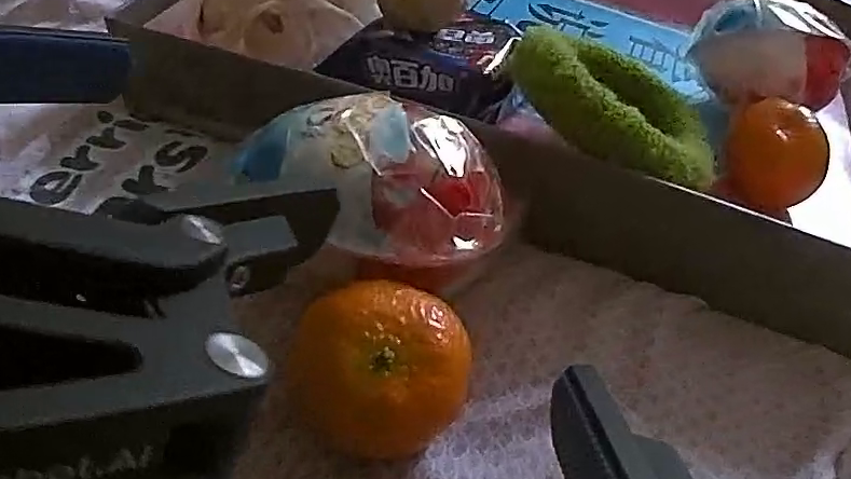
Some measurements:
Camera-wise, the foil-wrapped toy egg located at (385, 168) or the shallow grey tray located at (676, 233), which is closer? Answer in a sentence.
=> That would be the foil-wrapped toy egg.
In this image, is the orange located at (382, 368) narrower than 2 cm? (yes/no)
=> No.
